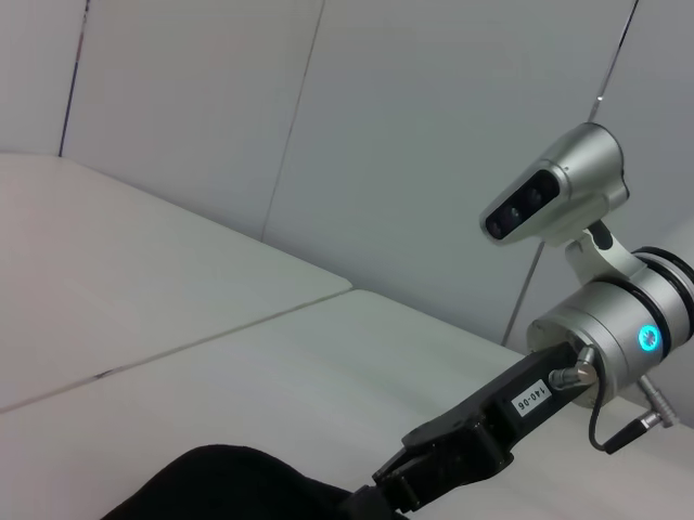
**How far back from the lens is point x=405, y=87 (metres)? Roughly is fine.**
0.86 metres

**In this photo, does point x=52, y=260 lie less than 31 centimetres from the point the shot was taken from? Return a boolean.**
false

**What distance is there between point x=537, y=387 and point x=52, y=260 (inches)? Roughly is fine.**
20 inches

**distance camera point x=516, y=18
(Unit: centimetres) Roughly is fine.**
79 centimetres

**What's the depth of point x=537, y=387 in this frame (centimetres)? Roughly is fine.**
37 centimetres

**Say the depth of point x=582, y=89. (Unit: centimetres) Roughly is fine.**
78 centimetres

